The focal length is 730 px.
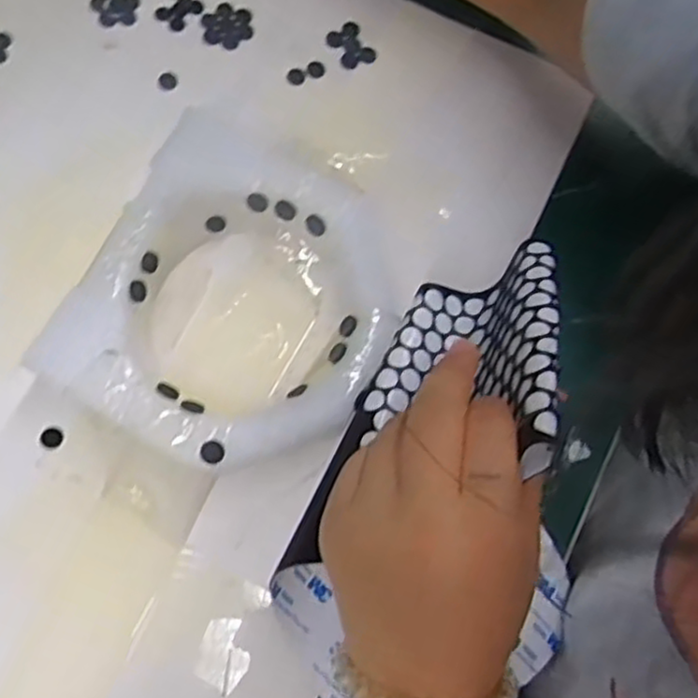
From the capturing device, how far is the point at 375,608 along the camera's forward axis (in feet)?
0.788

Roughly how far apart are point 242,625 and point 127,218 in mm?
191

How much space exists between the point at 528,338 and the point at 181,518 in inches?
6.86

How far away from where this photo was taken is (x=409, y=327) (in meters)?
0.321

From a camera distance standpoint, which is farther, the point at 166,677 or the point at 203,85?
the point at 203,85

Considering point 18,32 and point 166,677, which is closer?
point 166,677

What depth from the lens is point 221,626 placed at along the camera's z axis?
12.59 inches

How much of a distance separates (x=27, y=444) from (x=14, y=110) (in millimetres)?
187

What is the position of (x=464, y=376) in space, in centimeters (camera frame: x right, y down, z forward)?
(4.0, 0.9, 25.0)

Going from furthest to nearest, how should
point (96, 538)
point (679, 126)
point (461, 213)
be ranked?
1. point (461, 213)
2. point (96, 538)
3. point (679, 126)

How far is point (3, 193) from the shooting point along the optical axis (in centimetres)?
39.5

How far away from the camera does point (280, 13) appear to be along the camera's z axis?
412 mm

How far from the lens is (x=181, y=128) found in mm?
354

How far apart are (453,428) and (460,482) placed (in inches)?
0.70

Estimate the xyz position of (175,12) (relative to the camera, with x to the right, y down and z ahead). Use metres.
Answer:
(-0.098, -0.190, 0.410)

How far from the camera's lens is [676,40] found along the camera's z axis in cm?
27.6

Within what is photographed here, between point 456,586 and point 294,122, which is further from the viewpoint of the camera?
point 294,122

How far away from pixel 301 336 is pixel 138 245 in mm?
89

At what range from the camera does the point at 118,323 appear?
12.57 inches

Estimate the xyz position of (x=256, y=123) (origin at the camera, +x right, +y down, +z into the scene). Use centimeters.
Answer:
(-4.7, -11.6, 37.4)

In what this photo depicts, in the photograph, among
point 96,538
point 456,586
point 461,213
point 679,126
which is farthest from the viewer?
point 461,213

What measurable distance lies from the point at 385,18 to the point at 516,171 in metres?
0.121

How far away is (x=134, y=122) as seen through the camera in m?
0.396
